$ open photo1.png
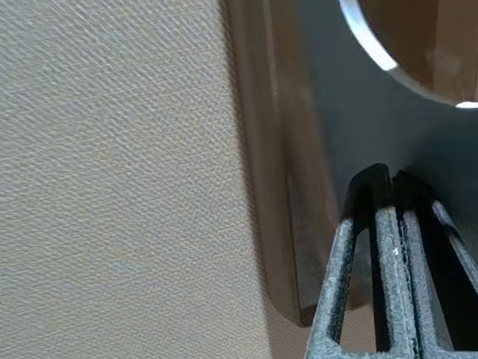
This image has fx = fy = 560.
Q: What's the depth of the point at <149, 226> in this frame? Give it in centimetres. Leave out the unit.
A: 18.2
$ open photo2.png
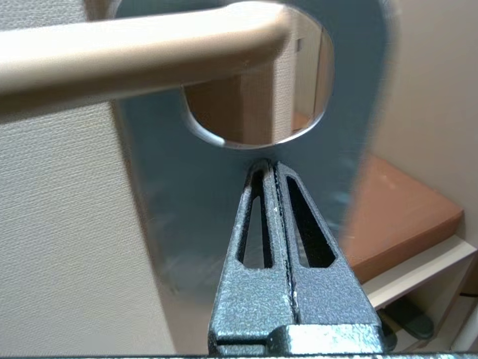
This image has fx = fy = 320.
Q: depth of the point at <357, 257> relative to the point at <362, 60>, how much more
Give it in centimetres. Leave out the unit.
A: 54.7
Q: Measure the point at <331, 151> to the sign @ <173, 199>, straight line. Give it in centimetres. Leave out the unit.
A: 6.1
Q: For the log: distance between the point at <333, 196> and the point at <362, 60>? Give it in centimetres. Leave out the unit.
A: 5.4
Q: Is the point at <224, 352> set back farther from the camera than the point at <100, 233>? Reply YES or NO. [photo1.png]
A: YES.
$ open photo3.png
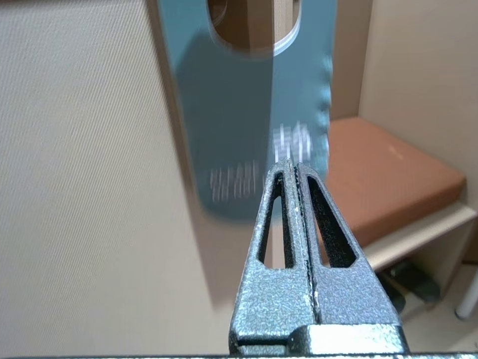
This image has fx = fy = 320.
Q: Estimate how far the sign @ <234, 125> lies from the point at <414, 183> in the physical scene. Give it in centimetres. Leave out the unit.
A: 73.6
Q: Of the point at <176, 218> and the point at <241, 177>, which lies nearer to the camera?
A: point at <241, 177>
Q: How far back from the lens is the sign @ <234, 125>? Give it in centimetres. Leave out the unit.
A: 19.0
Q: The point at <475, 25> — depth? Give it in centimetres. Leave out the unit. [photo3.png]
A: 66.5
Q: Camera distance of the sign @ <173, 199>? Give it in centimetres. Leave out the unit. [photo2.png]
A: 11.8
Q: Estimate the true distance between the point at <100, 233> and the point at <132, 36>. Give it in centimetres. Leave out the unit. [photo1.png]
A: 6.0
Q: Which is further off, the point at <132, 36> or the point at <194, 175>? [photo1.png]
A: point at <194, 175>
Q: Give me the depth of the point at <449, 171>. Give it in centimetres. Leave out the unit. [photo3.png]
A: 81.0
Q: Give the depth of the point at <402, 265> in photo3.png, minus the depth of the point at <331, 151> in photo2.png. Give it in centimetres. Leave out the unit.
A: 94.1
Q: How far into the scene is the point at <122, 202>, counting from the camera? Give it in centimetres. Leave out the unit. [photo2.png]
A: 17.0
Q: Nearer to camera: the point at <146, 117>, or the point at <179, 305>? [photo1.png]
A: point at <146, 117>
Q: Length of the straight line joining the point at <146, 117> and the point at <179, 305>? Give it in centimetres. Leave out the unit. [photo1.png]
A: 7.1
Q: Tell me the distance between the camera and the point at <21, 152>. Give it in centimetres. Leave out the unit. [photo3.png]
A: 20.7
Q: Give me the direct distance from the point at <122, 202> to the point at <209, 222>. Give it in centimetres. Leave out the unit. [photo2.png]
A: 6.6
